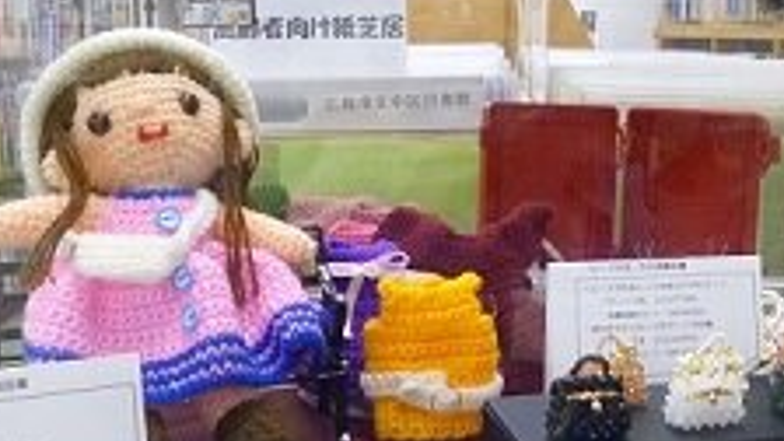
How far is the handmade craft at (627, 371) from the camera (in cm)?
50.7
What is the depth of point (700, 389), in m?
0.467
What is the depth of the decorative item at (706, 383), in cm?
48.0
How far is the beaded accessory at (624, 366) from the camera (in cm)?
50.7
